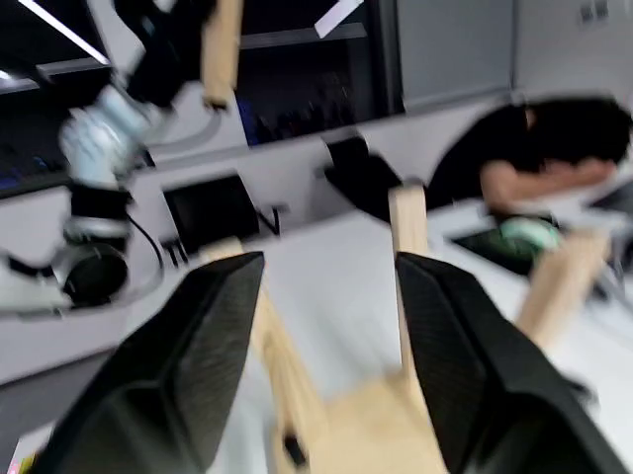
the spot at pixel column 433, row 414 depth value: 0.07 metres
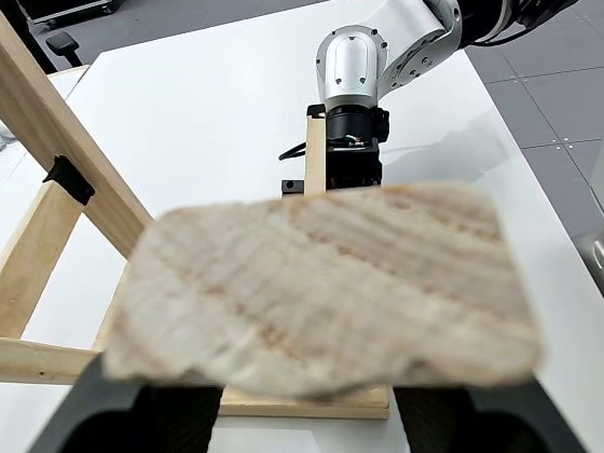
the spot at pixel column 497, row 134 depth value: 0.37 metres
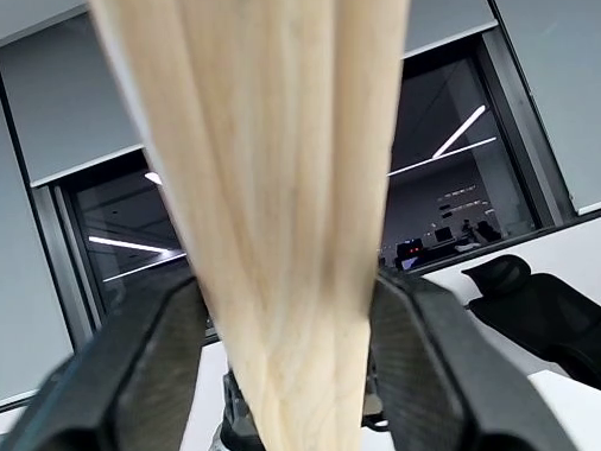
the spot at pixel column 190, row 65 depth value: 0.06 metres
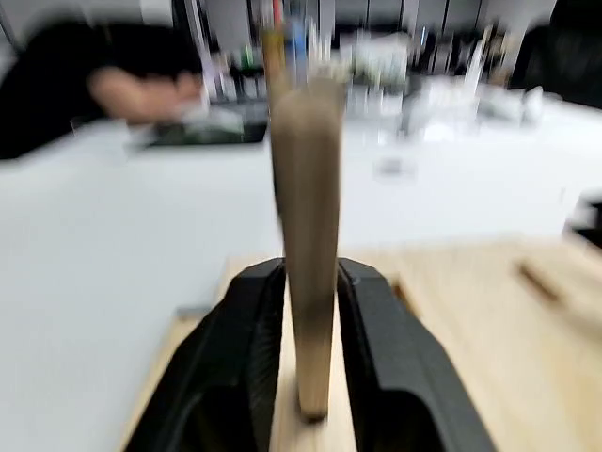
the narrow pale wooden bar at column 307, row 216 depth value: 0.06 metres
